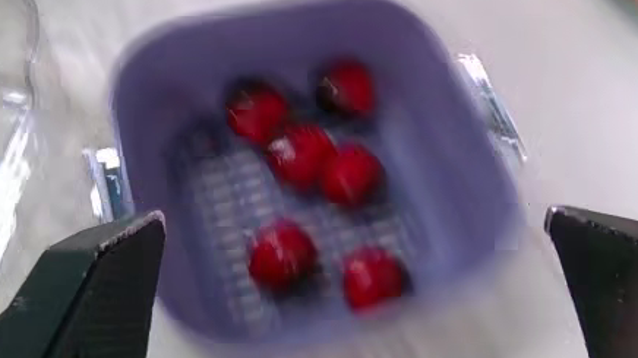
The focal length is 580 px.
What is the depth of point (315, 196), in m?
0.278
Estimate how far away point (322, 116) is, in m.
0.296
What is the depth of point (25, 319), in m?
0.064
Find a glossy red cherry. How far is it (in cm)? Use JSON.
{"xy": [283, 253], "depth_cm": 25.2}
